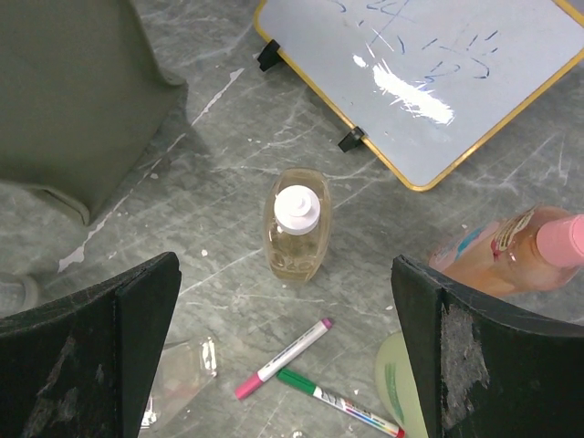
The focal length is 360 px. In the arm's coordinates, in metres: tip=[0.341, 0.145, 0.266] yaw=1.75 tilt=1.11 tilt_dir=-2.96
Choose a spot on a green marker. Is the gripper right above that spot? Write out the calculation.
Green marker: at (338, 401)
Spot straight below the gripper: (295, 275)
Gap right in the picture: about 0.041 m
Gap up in the picture: about -0.120 m
Picture right, in the arm's axes = (cos(yaw), sin(yaw)) = (cos(1.75), sin(1.75)) = (-0.178, 0.984)
Picture up, in the arm's axes = (-sin(yaw), cos(yaw)) = (-0.984, -0.178)
Move = gap right * picture right + gap up * picture up = 0.041 * (-0.178, 0.984) + (-0.120) * (-0.984, -0.178) = (0.111, 0.062) m
Goal = tip + move = (0.341, 0.145) + (0.111, 0.062) = (0.452, 0.207) m
Distance to move = sqrt(0.111^2 + 0.062^2) = 0.127 m
Lined up (within 0.02 m)? 0.127 >= 0.02, so no
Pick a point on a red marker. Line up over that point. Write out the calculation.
Red marker: at (284, 359)
Spot straight below the gripper: (295, 275)
Gap right in the picture: about -0.014 m
Gap up in the picture: about -0.079 m
Picture right, in the arm's axes = (cos(yaw), sin(yaw)) = (cos(1.75), sin(1.75)) = (-0.178, 0.984)
Picture up, in the arm's axes = (-sin(yaw), cos(yaw)) = (-0.984, -0.178)
Move = gap right * picture right + gap up * picture up = -0.014 * (-0.178, 0.984) + (-0.079) * (-0.984, -0.178) = (0.080, 0.000) m
Goal = tip + move = (0.341, 0.145) + (0.080, 0.000) = (0.421, 0.145) m
Distance to move = sqrt(0.080^2 + 0.000^2) = 0.080 m
Lined up already (within 0.02 m)? 0.080 >= 0.02, so no
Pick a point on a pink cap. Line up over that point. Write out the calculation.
Pink cap: at (562, 242)
Spot straight below the gripper: (295, 275)
Gap right in the picture: about 0.161 m
Gap up in the picture: about 0.015 m
Picture right, in the arm's axes = (cos(yaw), sin(yaw)) = (cos(1.75), sin(1.75)) = (-0.178, 0.984)
Picture up, in the arm's axes = (-sin(yaw), cos(yaw)) = (-0.984, -0.178)
Move = gap right * picture right + gap up * picture up = 0.161 * (-0.178, 0.984) + 0.015 * (-0.984, -0.178) = (-0.043, 0.156) m
Goal = tip + move = (0.341, 0.145) + (-0.043, 0.156) = (0.298, 0.301) m
Distance to move = sqrt((-0.043)^2 + 0.156^2) = 0.162 m
Lined up already (within 0.02 m)? 0.162 >= 0.02, so no
